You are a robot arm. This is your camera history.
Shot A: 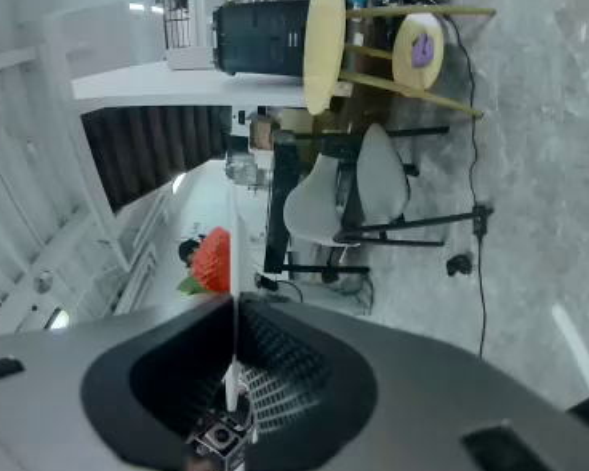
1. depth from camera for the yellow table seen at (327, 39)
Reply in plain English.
Around 21.2 in.
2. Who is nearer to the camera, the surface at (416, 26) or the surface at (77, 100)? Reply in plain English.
The surface at (416, 26) is nearer the lens.
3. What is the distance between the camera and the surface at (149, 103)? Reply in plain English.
Roughly 52.4 in from the viewpoint.
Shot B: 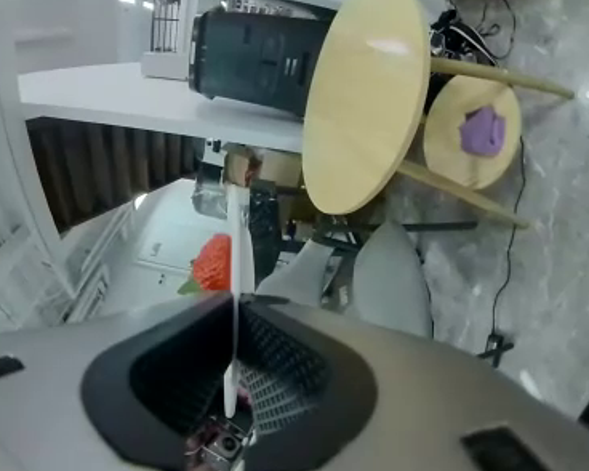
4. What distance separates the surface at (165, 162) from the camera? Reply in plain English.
Roughly 90.2 in.
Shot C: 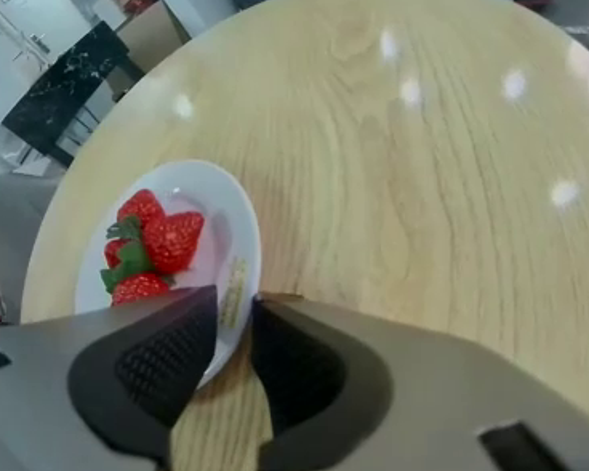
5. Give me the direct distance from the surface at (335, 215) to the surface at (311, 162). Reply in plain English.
It's about 1.2 in.
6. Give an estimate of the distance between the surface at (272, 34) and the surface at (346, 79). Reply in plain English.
About 4.9 in.
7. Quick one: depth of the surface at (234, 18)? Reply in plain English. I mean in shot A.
Roughly 40.7 in.
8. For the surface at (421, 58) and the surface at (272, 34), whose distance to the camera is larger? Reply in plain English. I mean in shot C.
Looks like the surface at (272, 34).
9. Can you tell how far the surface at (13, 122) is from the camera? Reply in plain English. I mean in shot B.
Maybe 30.5 in.
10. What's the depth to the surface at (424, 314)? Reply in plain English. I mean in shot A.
Close to 45.6 in.
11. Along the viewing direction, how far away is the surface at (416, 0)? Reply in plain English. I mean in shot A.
About 28.8 in from the camera.
